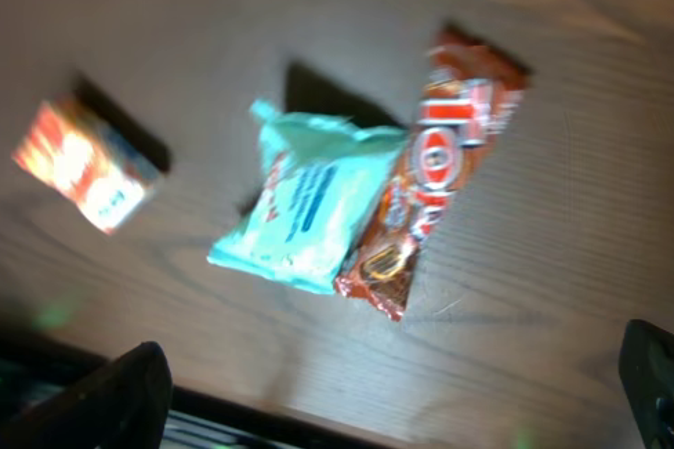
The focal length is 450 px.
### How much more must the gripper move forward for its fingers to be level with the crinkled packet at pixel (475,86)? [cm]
approx. 15 centimeters

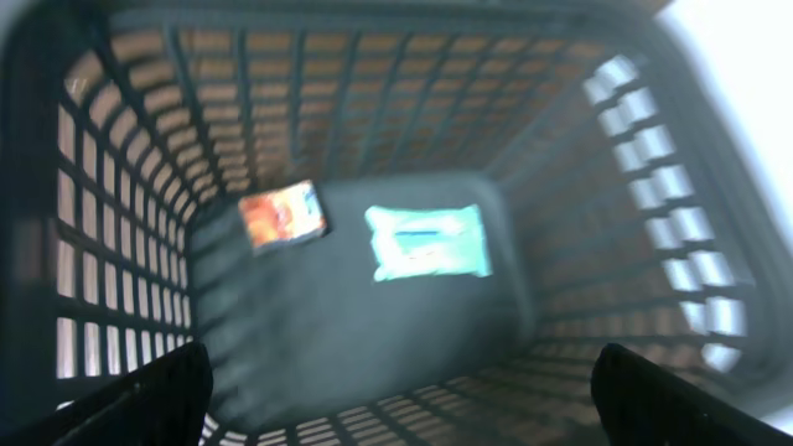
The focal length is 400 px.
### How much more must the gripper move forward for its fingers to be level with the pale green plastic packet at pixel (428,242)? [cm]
approx. 32 centimeters

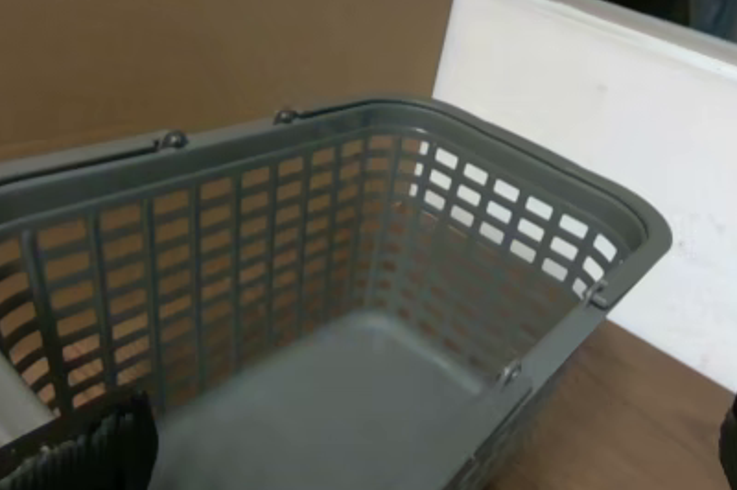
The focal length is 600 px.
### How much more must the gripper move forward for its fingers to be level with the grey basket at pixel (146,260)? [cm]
approx. 29 centimeters

